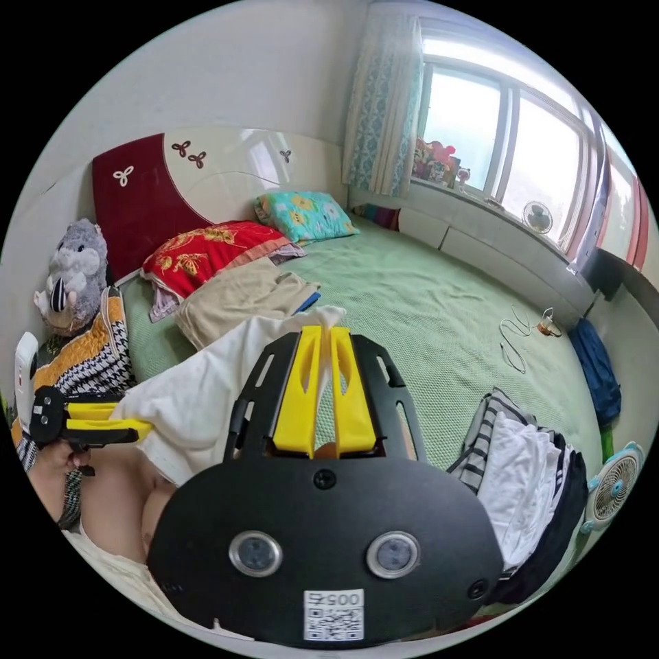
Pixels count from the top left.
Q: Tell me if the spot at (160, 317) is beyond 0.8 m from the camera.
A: no
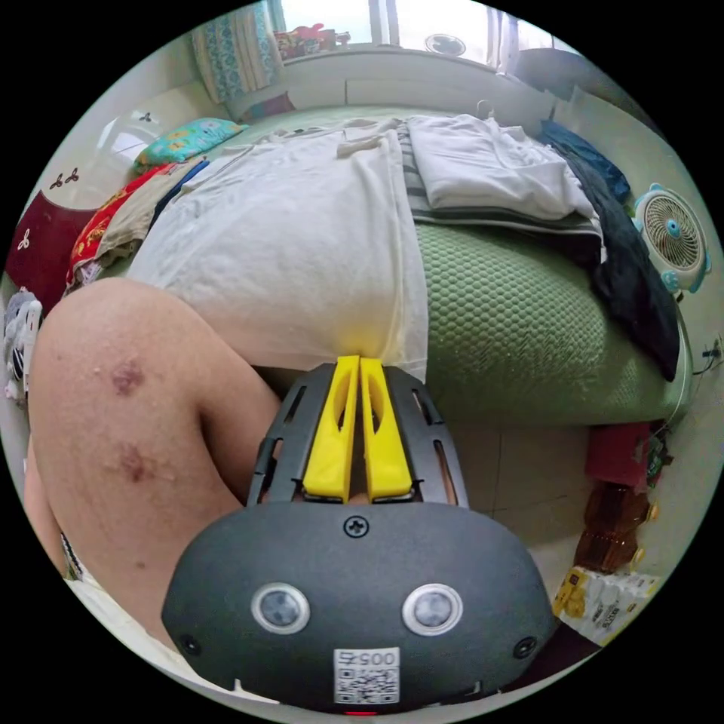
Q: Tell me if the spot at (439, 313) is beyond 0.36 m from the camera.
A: no
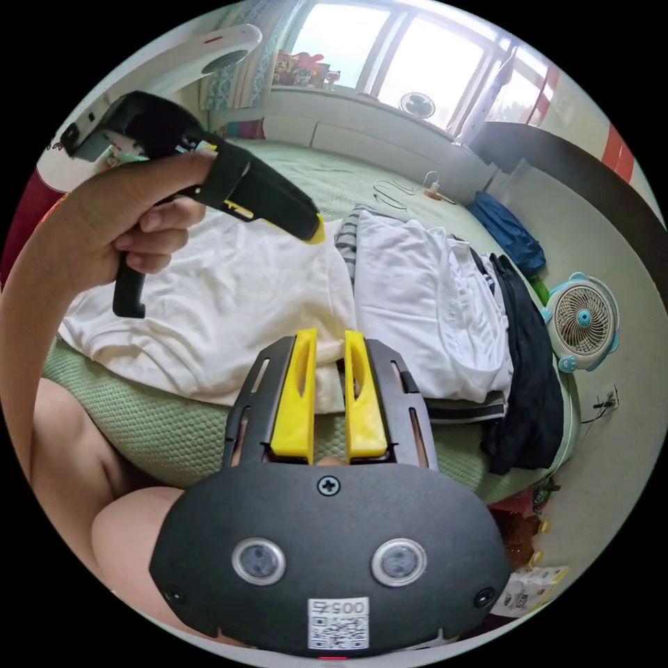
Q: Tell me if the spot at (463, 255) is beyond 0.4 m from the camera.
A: no
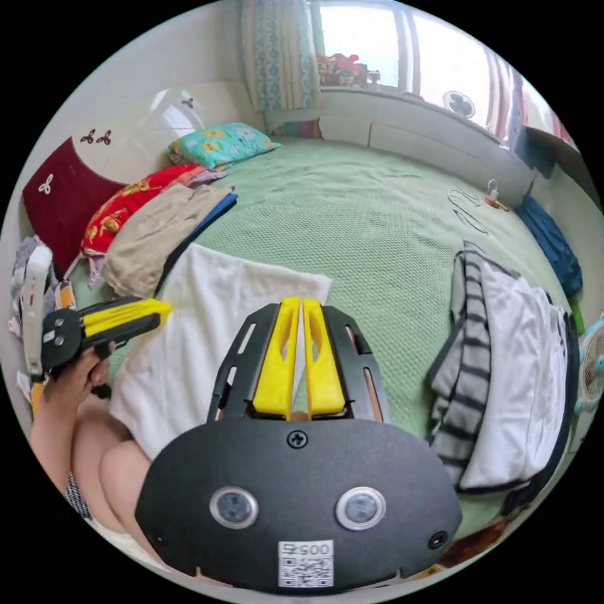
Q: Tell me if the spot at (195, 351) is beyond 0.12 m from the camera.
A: yes
